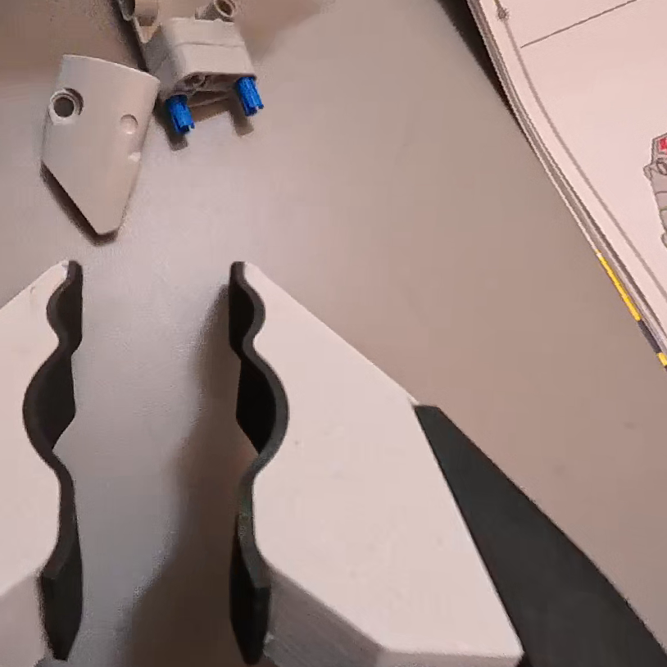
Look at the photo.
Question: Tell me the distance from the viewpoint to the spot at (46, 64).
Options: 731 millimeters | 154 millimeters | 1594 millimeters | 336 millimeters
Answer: 154 millimeters

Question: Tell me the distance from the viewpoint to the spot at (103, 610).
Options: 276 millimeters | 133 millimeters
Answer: 133 millimeters

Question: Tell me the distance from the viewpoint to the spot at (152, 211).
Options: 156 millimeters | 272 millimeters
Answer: 156 millimeters

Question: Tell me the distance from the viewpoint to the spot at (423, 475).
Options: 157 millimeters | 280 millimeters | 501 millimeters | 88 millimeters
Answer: 88 millimeters

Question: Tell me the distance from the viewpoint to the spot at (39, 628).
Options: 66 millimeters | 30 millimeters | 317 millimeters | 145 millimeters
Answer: 66 millimeters

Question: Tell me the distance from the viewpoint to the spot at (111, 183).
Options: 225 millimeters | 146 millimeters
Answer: 146 millimeters

